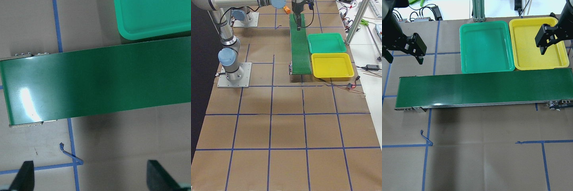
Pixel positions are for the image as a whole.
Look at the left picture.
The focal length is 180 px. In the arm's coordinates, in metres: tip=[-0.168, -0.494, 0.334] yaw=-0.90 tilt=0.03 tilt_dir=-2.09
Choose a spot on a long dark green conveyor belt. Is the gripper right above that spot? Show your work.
Long dark green conveyor belt: pixel (108, 82)
Spot straight below the gripper: (81, 105)
Offset right in the image ≈ 0.060 m
Offset up in the image ≈ 0.055 m
Image right, in the arm's axes = (cos(yaw), sin(yaw)) = (cos(-0.90), sin(-0.90)) = (0.622, -0.783)
Image up, in the arm's axes = (-sin(yaw), cos(yaw)) = (0.783, 0.622)
Move = offset right · image right + offset up · image up = 0.060 · (0.622, -0.783) + 0.055 · (0.783, 0.622) = (0.080, -0.013) m
Goal = tip + move = (-0.168, -0.494) + (0.080, -0.013) = (-0.088, -0.507) m
Distance to move = √(0.080² + (-0.013)²) = 0.081 m
Lined up (within 0.02 m)? 0.081 ≥ 0.02, so no
